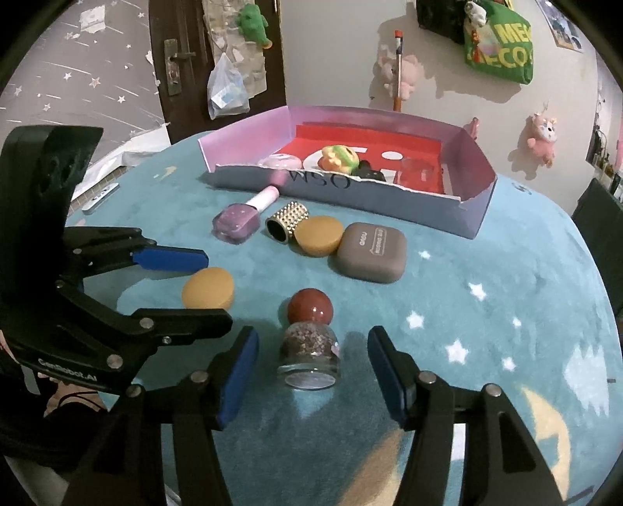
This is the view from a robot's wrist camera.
<question>Tell me the distance from the viewpoint to the spot at pixel (436, 185). In centimetres, please. Roughly is fine. Return JSON.</question>
<answer>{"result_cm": 26}</answer>
<question>For the spot at pixel (145, 207) and the spot at pixel (400, 345), which is farther from the camera? Return JSON.</question>
<answer>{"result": "spot at pixel (145, 207)"}</answer>
<question>Tell me by how much the spot at pixel (295, 99) is farther from the camera than the spot at pixel (403, 241). In centimetres, please. Roughly is fine. Return JSON.</question>
<answer>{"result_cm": 101}</answer>
<question>i need the depth for the spot at pixel (241, 107)
In centimetres, please. Roughly is fine. Return JSON.</question>
<answer>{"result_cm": 84}</answer>
<question>How much distance separates the camera from the spot at pixel (345, 368)? In centimetres, please. Roughly is fine. Return JSON.</question>
<answer>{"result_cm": 12}</answer>
<question>How far are the spot at pixel (241, 107) and the spot at pixel (403, 241) from each other? In centimetres, please. Roughly is fine. Return JSON.</question>
<answer>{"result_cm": 103}</answer>
<question>Say how far the spot at pixel (400, 345) is from the spot at pixel (436, 185). In centimetres, please. Roughly is fine. Return JSON.</question>
<answer>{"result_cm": 22}</answer>
